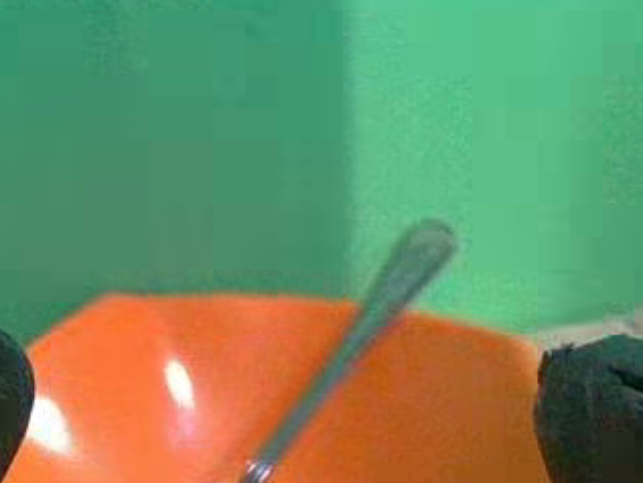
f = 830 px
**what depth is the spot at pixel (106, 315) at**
Close to 30.2 centimetres.

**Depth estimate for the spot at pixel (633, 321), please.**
Roughly 39.5 centimetres from the viewpoint.

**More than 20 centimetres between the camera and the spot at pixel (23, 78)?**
yes

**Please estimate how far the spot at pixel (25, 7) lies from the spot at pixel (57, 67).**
~2.2 centimetres

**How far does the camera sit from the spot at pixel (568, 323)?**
41.6 centimetres, roughly.

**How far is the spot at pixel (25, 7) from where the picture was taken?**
27.0 centimetres.

